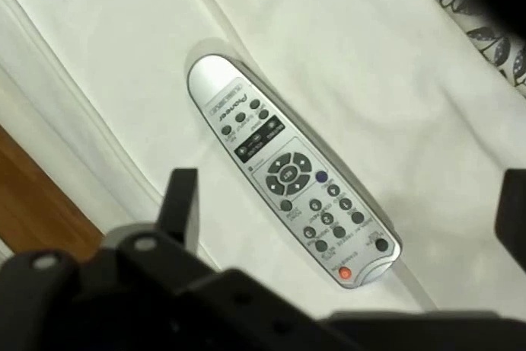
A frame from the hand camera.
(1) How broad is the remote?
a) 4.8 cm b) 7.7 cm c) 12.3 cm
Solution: a
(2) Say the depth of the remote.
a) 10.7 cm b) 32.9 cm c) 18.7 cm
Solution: b
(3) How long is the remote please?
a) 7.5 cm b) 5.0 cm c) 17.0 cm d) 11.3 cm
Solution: c
